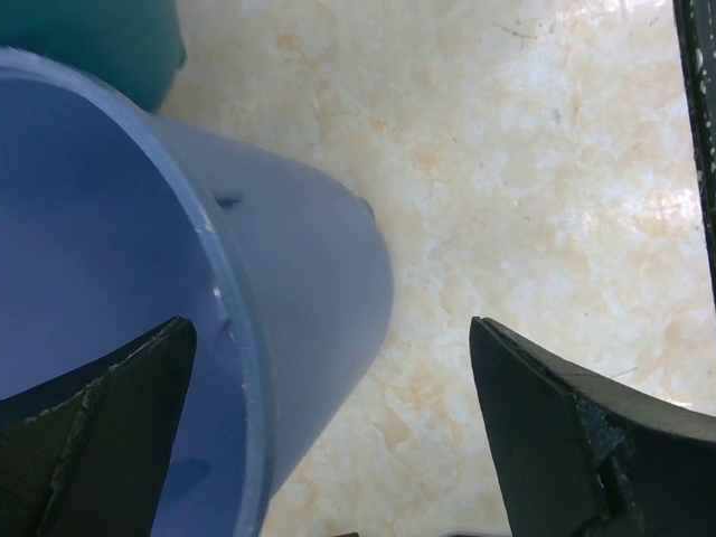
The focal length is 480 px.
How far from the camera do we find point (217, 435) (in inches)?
13.26

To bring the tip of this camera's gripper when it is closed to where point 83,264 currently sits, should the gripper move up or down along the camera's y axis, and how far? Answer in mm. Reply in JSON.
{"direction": "up", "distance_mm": 22}

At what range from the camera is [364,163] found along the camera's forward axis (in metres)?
0.406

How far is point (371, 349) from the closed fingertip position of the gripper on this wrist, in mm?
240

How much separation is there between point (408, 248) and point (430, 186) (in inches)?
2.10

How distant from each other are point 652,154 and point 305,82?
0.270m

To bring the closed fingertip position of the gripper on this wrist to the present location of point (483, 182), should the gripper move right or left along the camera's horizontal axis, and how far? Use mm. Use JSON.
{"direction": "right", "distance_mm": 105}

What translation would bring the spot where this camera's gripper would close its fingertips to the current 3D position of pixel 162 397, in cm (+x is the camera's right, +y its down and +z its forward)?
(-4.0, 1.3, -3.1)

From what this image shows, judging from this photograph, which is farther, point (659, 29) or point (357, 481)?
point (357, 481)

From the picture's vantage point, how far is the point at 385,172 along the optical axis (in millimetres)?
401

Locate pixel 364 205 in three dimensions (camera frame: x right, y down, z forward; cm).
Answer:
(0.4, -5.2, 40.1)

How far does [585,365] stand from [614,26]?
24.0 centimetres

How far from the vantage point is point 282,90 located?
42.2 centimetres

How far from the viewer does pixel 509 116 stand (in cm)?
36.5

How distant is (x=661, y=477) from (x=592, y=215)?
0.324 meters

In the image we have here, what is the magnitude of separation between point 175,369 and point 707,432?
0.373 feet

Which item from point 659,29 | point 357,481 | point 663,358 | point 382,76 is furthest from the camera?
point 357,481

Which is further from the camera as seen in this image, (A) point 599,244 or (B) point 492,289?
(B) point 492,289

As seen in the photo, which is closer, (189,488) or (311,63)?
(189,488)

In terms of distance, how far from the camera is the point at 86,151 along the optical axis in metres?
0.276

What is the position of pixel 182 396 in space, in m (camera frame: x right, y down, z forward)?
(-0.049, 0.036, 0.132)

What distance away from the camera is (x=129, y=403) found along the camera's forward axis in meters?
0.098

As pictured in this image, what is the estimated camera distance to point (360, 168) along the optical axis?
408 millimetres

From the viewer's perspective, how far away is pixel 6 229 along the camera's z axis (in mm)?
275

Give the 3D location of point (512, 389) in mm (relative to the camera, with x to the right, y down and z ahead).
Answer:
(37, 29, 117)

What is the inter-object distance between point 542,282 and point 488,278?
0.039 meters

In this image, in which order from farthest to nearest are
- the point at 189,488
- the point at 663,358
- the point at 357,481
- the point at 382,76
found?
the point at 357,481 > the point at 382,76 > the point at 663,358 > the point at 189,488
